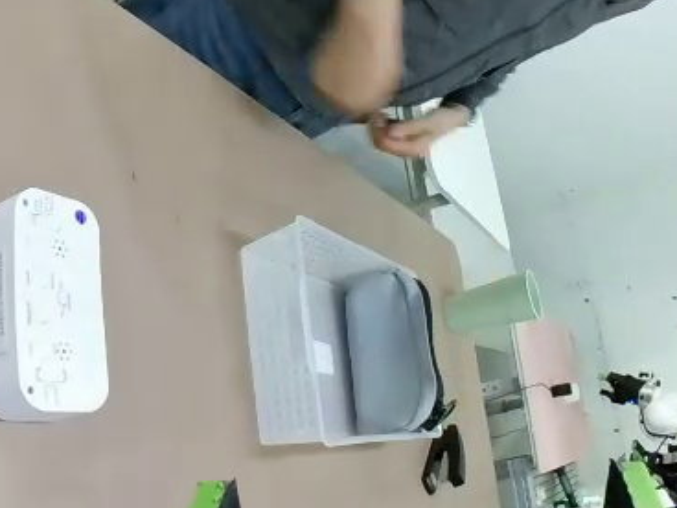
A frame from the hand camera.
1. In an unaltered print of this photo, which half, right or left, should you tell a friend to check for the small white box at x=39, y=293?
left
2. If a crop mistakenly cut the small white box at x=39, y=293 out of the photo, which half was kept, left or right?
right
